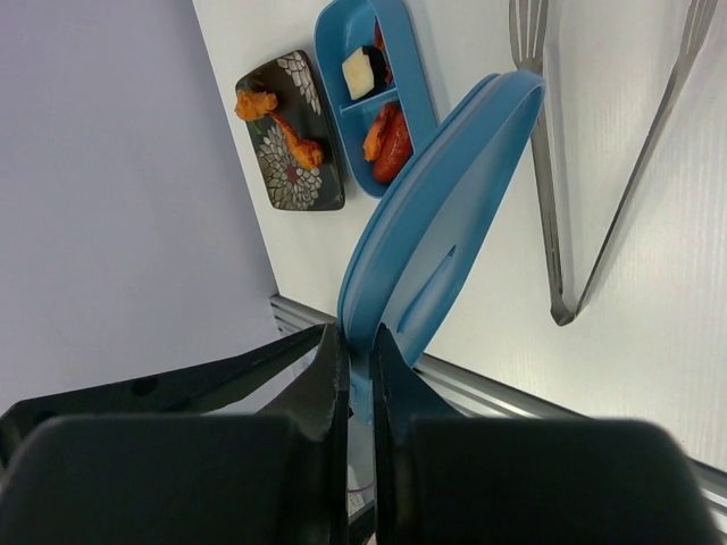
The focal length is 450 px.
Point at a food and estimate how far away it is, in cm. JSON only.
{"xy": [365, 68], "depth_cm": 43.1}
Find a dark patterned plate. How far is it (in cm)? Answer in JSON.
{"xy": [297, 187], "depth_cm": 64.4}
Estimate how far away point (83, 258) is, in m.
0.68
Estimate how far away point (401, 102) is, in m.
0.39
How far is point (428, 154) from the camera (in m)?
0.12
